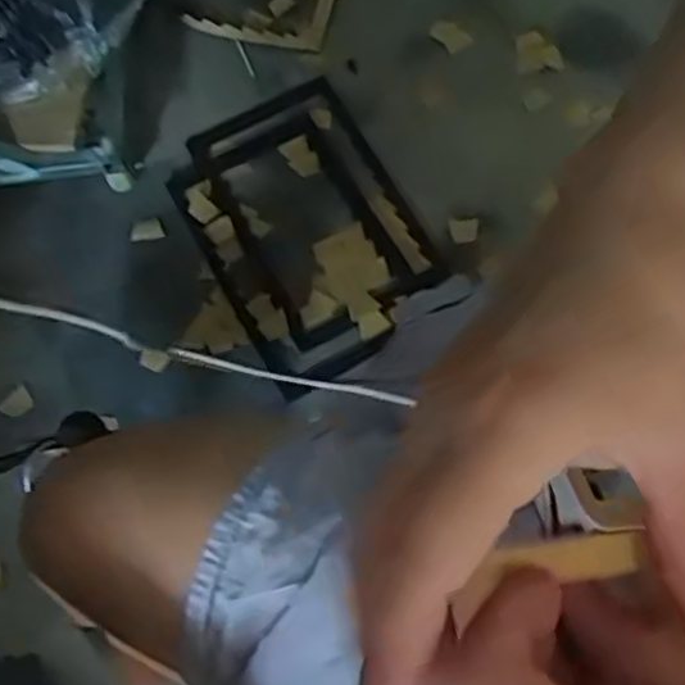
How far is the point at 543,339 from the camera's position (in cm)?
20.7

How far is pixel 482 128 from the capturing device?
3.616ft

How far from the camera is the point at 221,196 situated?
3.550 feet

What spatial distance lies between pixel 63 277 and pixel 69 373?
0.117 metres

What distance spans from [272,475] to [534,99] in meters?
0.917

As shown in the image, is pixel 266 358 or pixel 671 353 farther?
pixel 266 358

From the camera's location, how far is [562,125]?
3.596 ft

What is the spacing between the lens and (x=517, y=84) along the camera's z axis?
1134 millimetres

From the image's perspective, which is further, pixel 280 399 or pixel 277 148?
pixel 277 148

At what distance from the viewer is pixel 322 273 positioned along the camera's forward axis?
1043 millimetres

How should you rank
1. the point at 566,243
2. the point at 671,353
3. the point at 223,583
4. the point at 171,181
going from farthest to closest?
the point at 171,181
the point at 223,583
the point at 566,243
the point at 671,353

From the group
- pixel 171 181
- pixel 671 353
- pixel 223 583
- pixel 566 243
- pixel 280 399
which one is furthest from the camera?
pixel 171 181

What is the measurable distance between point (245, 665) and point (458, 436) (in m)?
0.176

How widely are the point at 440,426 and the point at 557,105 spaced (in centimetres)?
100.3

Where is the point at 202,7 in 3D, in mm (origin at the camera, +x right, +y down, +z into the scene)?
(-210, -507, 1263)

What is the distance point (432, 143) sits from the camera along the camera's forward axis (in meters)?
1.106

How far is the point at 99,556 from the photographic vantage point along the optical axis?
343 millimetres

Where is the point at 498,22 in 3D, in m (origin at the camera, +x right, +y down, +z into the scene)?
(0.227, -0.465, 1.184)

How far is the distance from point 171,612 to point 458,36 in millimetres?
1039

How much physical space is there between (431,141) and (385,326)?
0.280m

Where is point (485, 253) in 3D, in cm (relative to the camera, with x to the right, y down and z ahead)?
(18.0, -11.2, 102.6)

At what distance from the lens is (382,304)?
101.6 centimetres

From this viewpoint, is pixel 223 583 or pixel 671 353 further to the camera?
pixel 223 583
